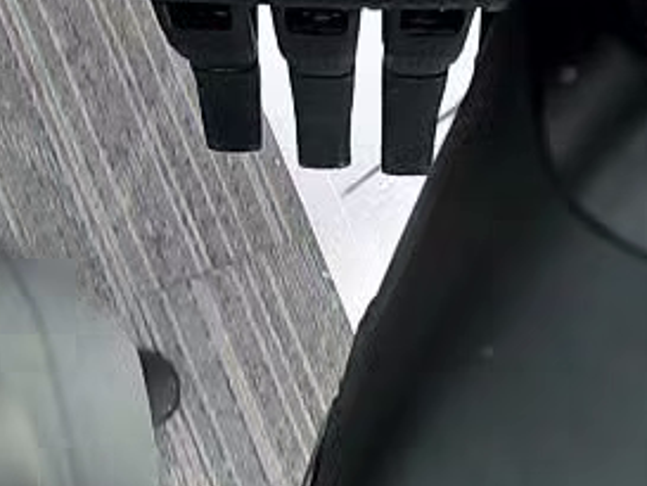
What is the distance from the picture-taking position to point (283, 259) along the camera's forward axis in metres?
0.616

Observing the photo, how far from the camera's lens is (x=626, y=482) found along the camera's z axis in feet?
0.206

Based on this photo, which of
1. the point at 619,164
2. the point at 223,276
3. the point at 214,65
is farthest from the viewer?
the point at 223,276

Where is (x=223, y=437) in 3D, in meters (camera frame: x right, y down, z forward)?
(-0.079, 0.156, 0.582)

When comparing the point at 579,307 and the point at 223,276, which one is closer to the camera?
the point at 579,307

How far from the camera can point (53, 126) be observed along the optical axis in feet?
1.930

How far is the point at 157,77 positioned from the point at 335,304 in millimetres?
250

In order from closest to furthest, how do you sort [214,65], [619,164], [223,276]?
1. [619,164]
2. [214,65]
3. [223,276]

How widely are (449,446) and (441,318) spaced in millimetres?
13

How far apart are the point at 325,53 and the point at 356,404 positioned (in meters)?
0.086

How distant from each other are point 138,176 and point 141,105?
62mm

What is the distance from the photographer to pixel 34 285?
10.8 centimetres

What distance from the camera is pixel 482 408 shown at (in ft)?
0.200

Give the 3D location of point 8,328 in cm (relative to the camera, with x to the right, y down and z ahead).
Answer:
(-4.1, 1.1, 9.7)

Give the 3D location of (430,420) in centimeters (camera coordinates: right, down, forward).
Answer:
(1.0, 1.6, 6.3)

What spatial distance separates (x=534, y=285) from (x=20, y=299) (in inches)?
3.01

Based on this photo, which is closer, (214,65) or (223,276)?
(214,65)

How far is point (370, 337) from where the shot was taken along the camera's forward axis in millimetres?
70

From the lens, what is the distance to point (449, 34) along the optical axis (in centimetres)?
11.4

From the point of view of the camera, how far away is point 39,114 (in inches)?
23.14

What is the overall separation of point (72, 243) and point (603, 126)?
0.574 m

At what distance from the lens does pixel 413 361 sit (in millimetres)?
64
